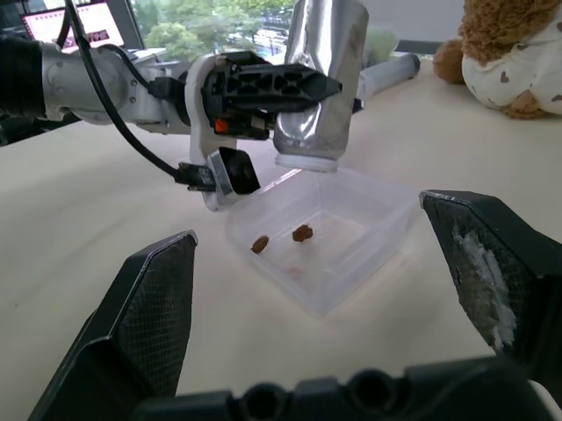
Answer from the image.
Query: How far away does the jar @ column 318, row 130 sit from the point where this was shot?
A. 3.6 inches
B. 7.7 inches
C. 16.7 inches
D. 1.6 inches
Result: B
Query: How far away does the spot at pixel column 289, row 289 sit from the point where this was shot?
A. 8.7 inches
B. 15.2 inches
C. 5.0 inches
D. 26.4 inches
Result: A
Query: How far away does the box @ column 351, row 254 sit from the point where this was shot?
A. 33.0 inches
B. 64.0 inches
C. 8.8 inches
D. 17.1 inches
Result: C
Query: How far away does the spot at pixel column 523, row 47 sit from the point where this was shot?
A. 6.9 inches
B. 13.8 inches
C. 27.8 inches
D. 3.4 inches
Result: B
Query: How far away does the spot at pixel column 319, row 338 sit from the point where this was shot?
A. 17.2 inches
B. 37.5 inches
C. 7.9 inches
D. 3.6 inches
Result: C
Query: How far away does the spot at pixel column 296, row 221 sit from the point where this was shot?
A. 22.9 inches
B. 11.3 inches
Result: B
